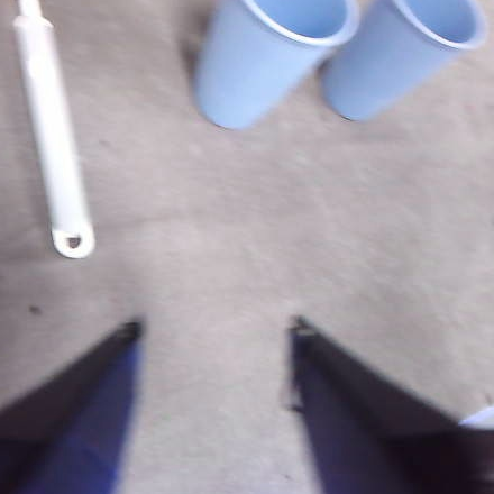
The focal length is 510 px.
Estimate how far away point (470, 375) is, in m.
0.369
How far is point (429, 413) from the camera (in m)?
0.084
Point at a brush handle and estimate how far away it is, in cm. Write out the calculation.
Pixel: (51, 119)
Endpoints: (35, 139), (72, 132)
Span in the image = sqrt((72 - 35)^2 + (139 - 132)^2) = 38 px
Actual span: about 2.2 cm
Distance = focal length * actual span / span in the image = 510 * 2.2 / 38 = 29.5 cm
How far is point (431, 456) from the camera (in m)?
0.065
